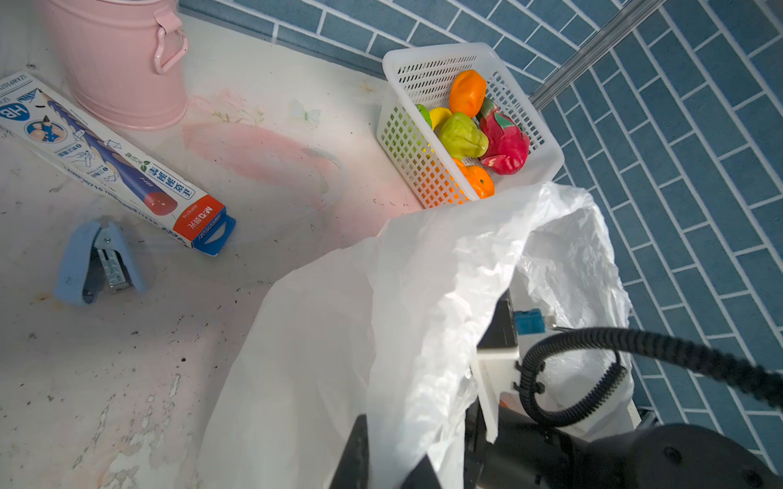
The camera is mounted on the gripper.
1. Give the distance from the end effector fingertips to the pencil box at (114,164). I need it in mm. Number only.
312
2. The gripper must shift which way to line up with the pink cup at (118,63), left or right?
left
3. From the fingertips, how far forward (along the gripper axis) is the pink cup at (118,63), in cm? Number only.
20.1
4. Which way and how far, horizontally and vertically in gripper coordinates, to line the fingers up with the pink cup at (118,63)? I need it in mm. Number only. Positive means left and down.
[+210, -122]
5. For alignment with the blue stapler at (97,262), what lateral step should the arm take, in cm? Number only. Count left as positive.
+23.1
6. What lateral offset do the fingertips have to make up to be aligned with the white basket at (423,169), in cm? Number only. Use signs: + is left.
-5.8
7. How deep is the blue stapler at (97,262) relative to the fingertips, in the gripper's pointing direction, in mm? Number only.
136
